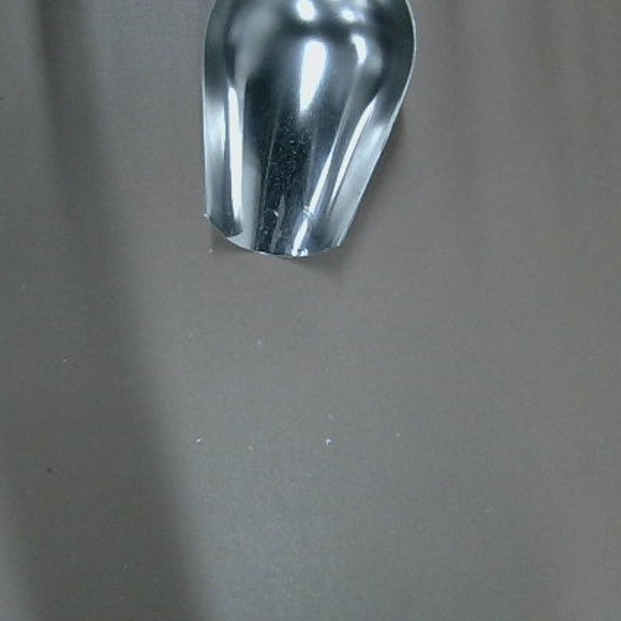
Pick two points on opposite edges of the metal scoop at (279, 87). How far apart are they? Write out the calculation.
Real size ≈ 9.5 cm
Edge pixels: (204, 87), (406, 87)
Size in pixels = 406 − 204 = 202 px
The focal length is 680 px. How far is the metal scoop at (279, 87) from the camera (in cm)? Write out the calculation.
Distance = focal length × real size / size in pixels = 680 × 9.5 / 202 = 32.0 cm
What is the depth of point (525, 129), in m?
0.349
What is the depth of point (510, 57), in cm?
34.7
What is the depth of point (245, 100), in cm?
32.3
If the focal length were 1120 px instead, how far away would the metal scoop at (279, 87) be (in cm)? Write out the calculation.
Distance = focal length × real size / size in pixels = 1120 × 9.5 / 202 = 52.7 cm
